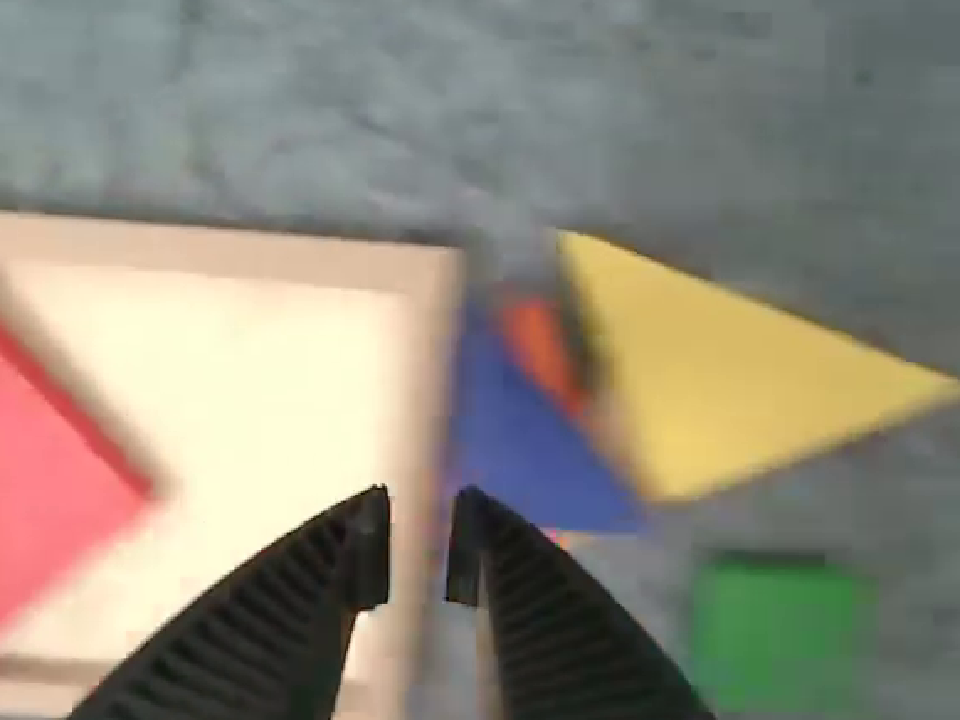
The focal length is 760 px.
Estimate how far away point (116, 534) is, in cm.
18.7
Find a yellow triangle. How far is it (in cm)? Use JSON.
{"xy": [708, 379], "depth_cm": 17.8}
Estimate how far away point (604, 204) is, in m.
0.172
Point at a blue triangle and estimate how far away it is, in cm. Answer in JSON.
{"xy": [532, 448], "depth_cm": 18.1}
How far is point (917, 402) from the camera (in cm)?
17.5
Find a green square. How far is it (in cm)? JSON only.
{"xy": [777, 633], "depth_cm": 18.8}
